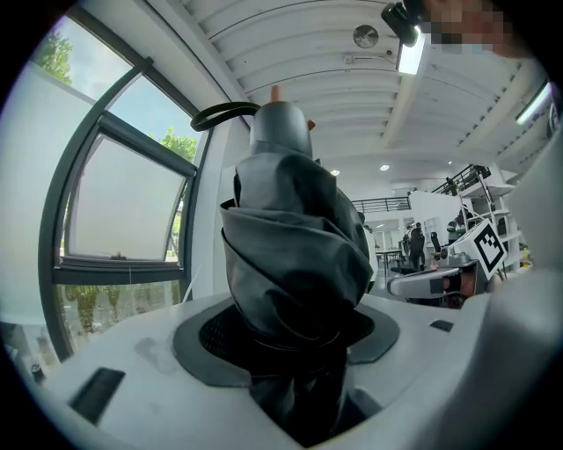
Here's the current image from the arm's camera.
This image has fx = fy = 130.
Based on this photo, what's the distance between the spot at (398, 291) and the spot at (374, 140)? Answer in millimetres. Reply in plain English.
The distance from the spot at (398, 291) to the spot at (374, 140) is 2525 millimetres.
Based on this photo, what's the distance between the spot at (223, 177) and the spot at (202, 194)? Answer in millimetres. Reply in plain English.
The distance from the spot at (223, 177) to the spot at (202, 194) is 233 millimetres.
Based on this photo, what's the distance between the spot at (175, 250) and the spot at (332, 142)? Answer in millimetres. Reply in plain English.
The distance from the spot at (175, 250) to the spot at (332, 142) is 2515 millimetres.
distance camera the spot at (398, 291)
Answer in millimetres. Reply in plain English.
Looking through the camera, the spot at (398, 291) is about 139 millimetres away.
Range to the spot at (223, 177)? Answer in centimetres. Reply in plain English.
From where the picture was taken, the spot at (223, 177) is about 92.5 centimetres away.
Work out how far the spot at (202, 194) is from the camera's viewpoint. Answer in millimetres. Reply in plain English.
Seen from the camera, the spot at (202, 194) lies at a depth of 964 millimetres.
